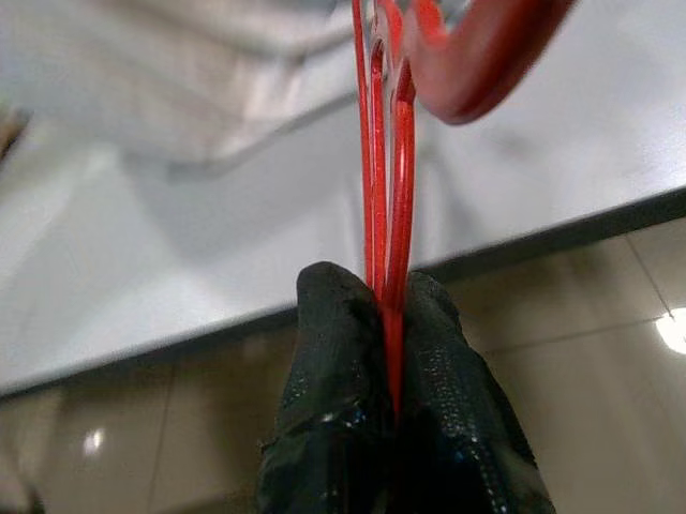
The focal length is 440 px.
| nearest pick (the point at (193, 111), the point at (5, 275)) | The point at (193, 111). |
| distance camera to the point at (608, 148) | 14.9 cm. |
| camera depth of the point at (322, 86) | 24.0 cm. |
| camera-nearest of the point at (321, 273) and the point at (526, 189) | The point at (321, 273). |
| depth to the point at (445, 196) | 16.7 cm. |
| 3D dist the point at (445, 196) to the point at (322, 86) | 11.4 cm. |
